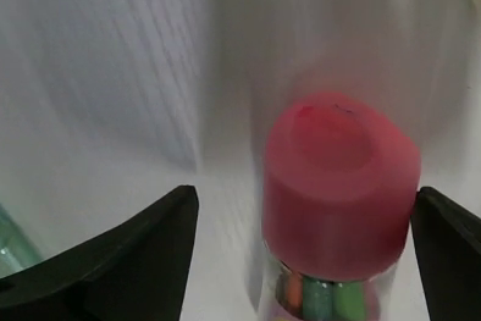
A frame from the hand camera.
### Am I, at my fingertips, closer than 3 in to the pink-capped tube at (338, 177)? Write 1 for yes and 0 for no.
1

